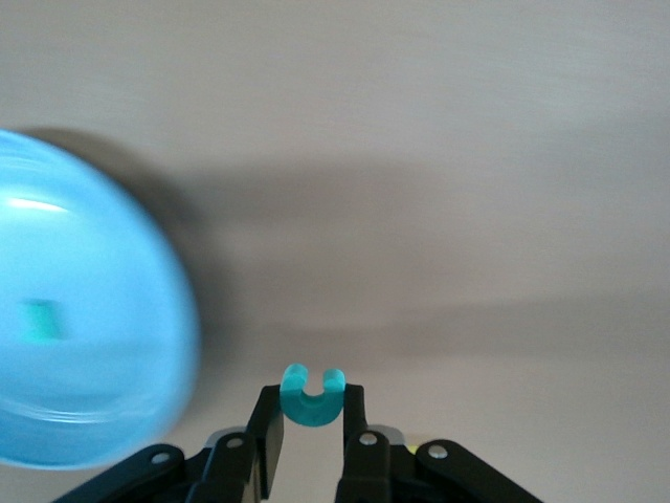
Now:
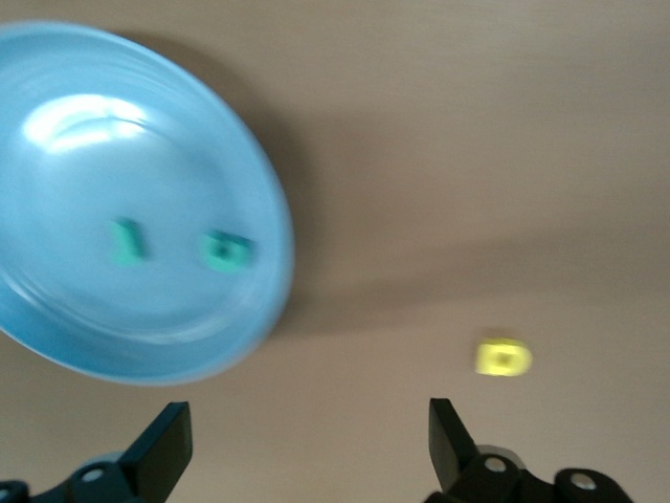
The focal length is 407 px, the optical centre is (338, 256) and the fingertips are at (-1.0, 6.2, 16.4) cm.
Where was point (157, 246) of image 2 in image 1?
[74, 324]
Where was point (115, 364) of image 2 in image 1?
[40, 449]
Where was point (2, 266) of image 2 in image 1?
out of view
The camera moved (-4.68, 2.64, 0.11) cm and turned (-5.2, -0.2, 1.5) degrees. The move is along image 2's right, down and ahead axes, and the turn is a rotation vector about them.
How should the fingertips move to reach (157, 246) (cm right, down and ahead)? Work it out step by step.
Same point in image 1: (74, 324)
Lens distortion: small
With the camera's turn undone = (74, 324) rotated by (5.2, 0.2, -1.5) degrees = (80, 293)
Shift in x = 80 - 157 = -77 px
Pixels from centre = 80 - 338 = -258 px
Depth = (focal length · move right - pixels from centre · move ahead) / shift = (407 · (-4.68) - (-258) · 0.11) / (-77) = (-1904.76 - (-28.38)) / (-77) = -1876.38 / (-77) = 24.4 cm
Right of the camera = (x - centre x) · depth / focal length = (157 - 338) · 24.4 / 407 = -10.9 cm
Down from the camera = (y - centre y) · depth / focal length = (246 - 256) · 24.4 / 407 = -0.6 cm
From the fingertips = (right, down, depth) - fingertips = (-10.9, -0.6, 24.4) - (-1.0, 6.2, 16.4) = (-9.9, -6.8, 8.0) cm
Between the fingers? no
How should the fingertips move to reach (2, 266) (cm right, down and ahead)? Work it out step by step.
Same point in image 1: out of view, so can't triangulate
Depth ≈ 23.8 cm
Right of the camera ≈ -19.9 cm
Down from the camera ≈ 0.6 cm
From the fingertips = (right, down, depth) - fingertips = (-19.9, 0.6, 23.8) - (-1.0, 6.2, 16.4) = (-18.9, -5.6, 7.4) cm
Between the fingers? no
